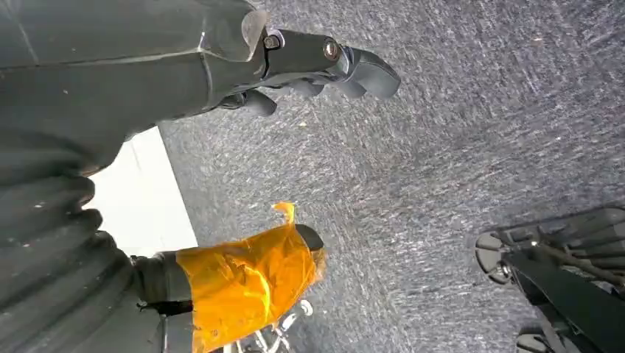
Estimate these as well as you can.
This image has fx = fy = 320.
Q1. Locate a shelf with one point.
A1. can't see any shelf

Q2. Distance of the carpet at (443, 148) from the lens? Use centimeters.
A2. 56.9 cm

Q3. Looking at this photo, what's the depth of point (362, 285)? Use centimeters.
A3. 74.1 cm

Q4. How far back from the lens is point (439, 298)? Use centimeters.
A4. 62.3 cm

